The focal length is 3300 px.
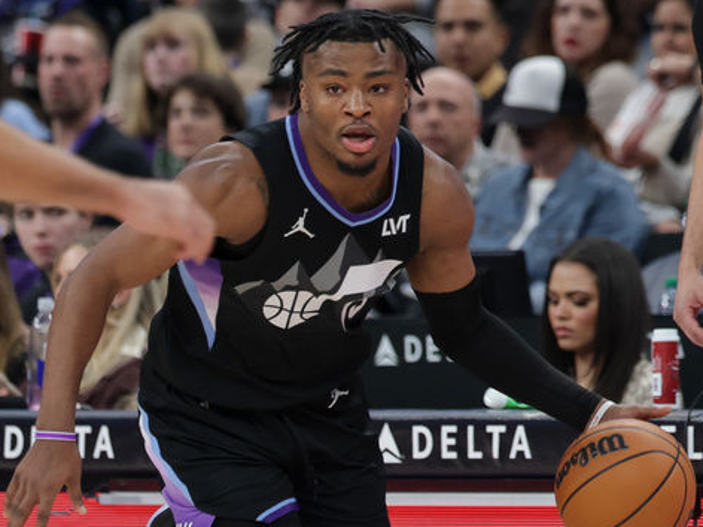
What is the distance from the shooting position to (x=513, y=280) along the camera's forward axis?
42.5ft

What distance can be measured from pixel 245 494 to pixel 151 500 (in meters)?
2.40

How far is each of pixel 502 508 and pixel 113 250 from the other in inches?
98.1

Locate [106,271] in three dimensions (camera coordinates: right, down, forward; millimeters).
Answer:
(-611, 20, 8222)

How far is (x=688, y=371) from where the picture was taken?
12172mm

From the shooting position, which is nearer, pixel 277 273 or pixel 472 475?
pixel 277 273

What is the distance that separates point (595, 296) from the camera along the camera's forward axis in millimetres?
12148

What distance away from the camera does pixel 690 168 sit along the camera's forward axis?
16.3 metres

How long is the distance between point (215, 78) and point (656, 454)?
27.5ft

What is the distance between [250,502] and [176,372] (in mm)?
526

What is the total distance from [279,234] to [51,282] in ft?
21.0

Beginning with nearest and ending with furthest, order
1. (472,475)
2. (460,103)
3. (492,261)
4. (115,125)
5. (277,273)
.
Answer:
(277,273) < (472,475) < (492,261) < (460,103) < (115,125)

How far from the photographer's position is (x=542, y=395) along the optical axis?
908 centimetres

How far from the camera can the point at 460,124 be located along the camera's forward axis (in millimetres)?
16025

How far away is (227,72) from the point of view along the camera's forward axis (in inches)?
751

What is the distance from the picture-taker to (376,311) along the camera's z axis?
1491cm

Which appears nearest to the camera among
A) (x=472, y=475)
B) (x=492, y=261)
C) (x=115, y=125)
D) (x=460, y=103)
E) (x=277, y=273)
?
(x=277, y=273)

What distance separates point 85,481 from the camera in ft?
35.5

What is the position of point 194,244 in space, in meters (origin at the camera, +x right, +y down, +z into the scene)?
(-0.26, -0.03, 5.52)

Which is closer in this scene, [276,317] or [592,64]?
[276,317]

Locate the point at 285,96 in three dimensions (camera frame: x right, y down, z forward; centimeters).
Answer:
(-36, -90, 1775)

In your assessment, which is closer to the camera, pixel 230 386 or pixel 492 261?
pixel 230 386

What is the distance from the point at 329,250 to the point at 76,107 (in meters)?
9.89
